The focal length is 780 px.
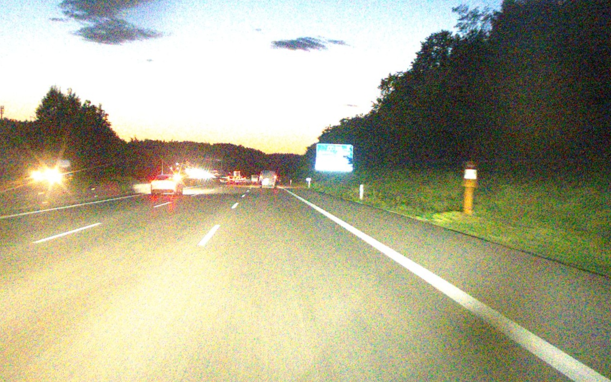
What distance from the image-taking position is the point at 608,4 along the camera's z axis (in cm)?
6687

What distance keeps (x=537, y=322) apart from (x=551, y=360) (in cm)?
174

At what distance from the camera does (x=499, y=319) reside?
8.38 meters

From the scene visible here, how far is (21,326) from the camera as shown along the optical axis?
24.8ft

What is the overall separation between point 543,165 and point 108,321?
2823cm

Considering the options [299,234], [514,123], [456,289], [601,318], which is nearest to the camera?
[601,318]

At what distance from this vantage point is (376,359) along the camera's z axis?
21.2 ft

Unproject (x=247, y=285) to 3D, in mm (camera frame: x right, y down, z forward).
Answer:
(-789, 1219, 10524)

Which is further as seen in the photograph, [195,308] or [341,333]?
[195,308]

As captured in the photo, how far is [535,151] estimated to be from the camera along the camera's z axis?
34.5 metres

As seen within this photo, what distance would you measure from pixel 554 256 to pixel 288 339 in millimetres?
9720

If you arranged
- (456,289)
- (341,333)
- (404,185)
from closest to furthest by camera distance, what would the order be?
(341,333) → (456,289) → (404,185)

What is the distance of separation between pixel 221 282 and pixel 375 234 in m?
9.47

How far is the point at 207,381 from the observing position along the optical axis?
571 centimetres

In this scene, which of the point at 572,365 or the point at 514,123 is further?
the point at 514,123

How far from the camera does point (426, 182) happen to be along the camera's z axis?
1832 inches

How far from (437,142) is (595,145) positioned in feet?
58.2

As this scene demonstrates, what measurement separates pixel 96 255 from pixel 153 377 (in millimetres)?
8610

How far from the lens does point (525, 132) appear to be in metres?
34.0

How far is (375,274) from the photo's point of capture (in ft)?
39.0

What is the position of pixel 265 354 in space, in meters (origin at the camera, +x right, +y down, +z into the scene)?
(-0.34, 1.31, 6.60)

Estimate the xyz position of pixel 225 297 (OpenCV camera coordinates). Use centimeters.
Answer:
(-98, 123, 944)

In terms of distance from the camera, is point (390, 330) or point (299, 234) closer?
point (390, 330)
